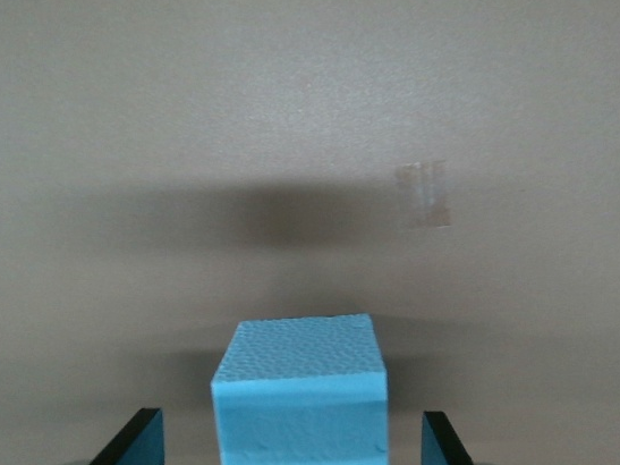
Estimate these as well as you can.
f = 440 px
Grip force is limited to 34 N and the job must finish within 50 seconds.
Give the 3D distance separating the spot at (303, 319) and the blue block @ (302, 424).
~66 millimetres
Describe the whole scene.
A bright blue block is at the bottom of the view, with a gripper finger on either side of it. The surface behind it is plain grey-brown with soft dark shadows. A small, shiny, tape-like patch is on the surface to the upper right of the block.
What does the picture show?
A light blue block with a textured top sits between two gripper fingers over a plain greyish surface.
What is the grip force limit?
34 N
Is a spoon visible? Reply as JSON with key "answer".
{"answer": "no"}
